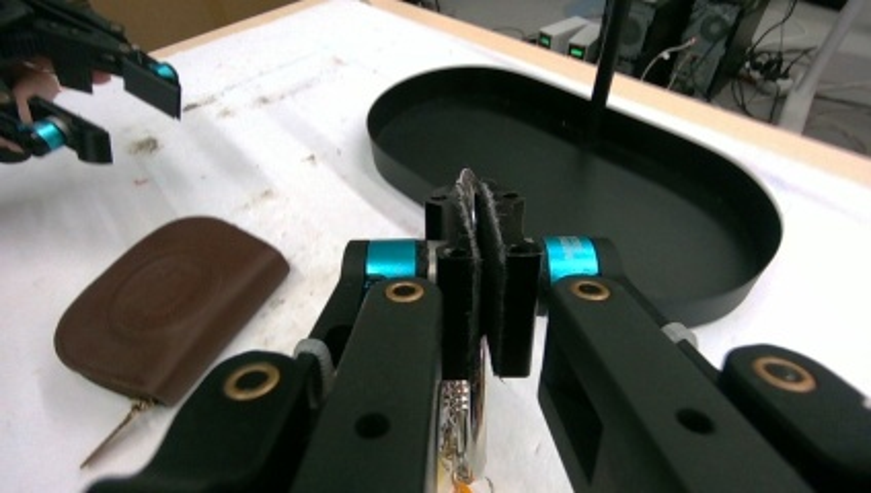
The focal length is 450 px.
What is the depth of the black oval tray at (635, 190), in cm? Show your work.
Real span ≈ 29.7 cm
Opposite edges: (385, 92), (763, 268)
Apparent span = √((763 - 385)² + (268 - 92)²) = 417 px
Distance = focal length × real span / apparent span = 450 × 29.7 / 417 = 32.1 cm
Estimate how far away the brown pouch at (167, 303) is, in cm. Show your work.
Real span ≈ 10.5 cm
Opposite edges: (100, 382), (233, 226)
Apparent span = √((233 - 100)² + (382 - 226)²) = 205 px
Distance = focal length × real span / apparent span = 450 × 10.5 / 205 = 23.0 cm
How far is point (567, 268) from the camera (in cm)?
9.1
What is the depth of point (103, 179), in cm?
35.9
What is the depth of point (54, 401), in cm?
23.0
